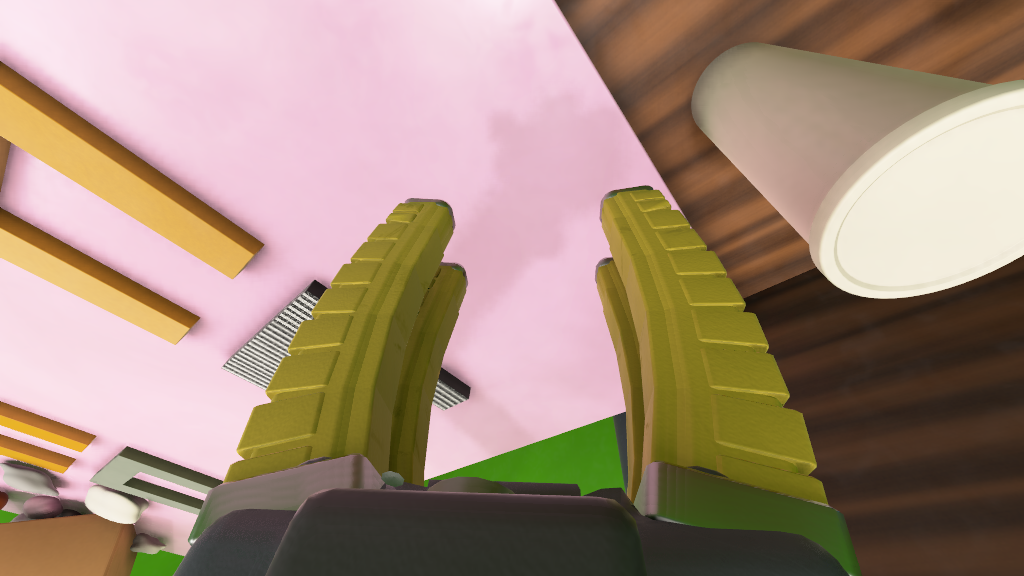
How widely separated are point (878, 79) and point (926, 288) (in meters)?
0.097

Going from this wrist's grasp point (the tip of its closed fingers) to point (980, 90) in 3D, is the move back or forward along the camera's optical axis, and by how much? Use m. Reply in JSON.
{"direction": "back", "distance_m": 0.025}

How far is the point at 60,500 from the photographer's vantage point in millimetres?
1007

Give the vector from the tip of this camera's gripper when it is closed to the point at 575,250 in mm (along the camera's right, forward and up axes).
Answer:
(59, 226, 23)

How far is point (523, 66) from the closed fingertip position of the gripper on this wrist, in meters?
0.194

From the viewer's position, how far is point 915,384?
0.964 ft

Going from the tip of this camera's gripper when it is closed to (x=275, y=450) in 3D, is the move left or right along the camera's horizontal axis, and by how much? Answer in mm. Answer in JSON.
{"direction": "left", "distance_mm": 49}

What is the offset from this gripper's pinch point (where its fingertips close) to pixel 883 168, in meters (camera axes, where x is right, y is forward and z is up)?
(0.130, -0.013, 0.028)

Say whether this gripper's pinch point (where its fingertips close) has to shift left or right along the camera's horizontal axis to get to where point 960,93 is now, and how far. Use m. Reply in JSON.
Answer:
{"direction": "right", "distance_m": 0.156}

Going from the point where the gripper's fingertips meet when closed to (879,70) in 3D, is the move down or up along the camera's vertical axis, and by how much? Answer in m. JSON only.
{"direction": "up", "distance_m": 0.085}

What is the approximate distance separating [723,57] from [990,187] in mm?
199

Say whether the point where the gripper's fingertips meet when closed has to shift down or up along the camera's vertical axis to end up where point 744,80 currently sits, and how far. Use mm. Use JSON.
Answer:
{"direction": "up", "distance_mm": 120}

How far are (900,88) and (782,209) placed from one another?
0.202 feet

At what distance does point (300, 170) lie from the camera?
334 millimetres

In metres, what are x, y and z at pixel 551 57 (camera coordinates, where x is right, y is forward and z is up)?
(0.029, 0.265, 0.169)

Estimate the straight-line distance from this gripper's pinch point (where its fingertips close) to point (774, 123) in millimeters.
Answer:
161

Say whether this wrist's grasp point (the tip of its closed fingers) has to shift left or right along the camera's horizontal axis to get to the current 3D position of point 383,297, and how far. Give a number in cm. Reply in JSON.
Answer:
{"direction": "left", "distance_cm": 4.1}

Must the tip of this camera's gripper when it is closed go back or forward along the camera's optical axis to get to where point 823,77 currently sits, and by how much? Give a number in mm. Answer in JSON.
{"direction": "forward", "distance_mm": 38}

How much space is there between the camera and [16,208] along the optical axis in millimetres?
381

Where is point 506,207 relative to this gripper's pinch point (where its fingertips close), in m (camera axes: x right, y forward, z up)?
(-0.012, 0.199, 0.061)
